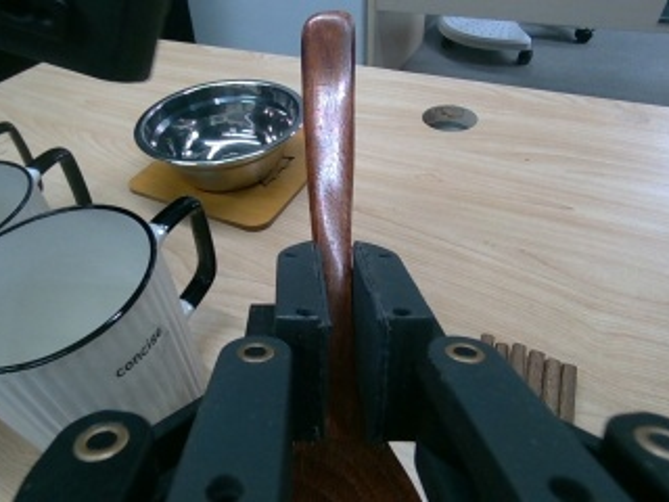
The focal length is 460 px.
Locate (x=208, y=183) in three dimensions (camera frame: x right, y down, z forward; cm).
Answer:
(-9.6, -5.2, 33.7)

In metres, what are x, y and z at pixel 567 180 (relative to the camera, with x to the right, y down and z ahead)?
(0.176, -0.053, 0.359)

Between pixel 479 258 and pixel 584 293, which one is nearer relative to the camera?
pixel 584 293

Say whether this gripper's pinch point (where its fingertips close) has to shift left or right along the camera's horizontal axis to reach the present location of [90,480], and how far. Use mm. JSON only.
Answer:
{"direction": "left", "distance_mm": 26}

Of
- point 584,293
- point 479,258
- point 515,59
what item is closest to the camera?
point 584,293

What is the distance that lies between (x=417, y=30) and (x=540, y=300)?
6.381ft

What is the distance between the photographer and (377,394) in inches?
3.12

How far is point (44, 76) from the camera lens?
555mm

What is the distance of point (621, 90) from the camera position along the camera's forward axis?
1.688 meters

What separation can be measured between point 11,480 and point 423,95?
1.478ft

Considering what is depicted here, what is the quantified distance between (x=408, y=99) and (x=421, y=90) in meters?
0.022

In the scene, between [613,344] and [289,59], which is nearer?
[613,344]

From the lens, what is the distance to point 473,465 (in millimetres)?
57

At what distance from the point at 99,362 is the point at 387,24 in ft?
5.687

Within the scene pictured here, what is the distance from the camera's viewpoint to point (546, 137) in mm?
403

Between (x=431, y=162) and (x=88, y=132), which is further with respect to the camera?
(x=88, y=132)

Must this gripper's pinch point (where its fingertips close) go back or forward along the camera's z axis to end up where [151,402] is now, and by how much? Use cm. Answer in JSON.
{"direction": "forward", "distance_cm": 7.3}

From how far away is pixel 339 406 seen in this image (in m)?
0.088

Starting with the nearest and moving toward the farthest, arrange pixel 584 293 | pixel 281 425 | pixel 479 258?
pixel 281 425, pixel 584 293, pixel 479 258

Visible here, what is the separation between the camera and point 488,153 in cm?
38.9

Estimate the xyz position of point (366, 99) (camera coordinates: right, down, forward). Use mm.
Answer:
(32, -155, 468)

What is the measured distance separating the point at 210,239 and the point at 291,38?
165.9 cm

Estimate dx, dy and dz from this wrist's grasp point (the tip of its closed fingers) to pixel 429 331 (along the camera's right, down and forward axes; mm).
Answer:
(17, 7, -35)

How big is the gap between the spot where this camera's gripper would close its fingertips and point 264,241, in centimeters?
21.2

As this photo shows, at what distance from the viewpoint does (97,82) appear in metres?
0.532

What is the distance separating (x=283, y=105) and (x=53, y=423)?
0.291m

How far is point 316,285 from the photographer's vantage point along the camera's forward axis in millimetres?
84
